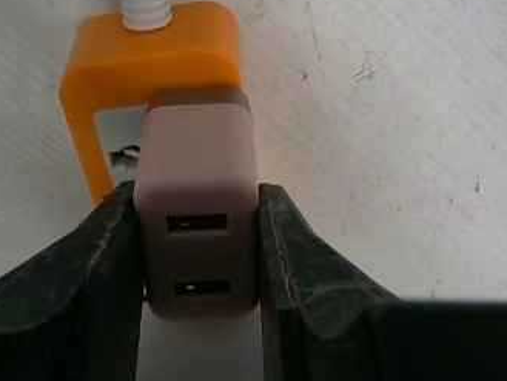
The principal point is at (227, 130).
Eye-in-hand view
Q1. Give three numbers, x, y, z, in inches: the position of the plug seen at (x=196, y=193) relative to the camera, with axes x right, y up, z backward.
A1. (-0.2, -0.5, -4.9)

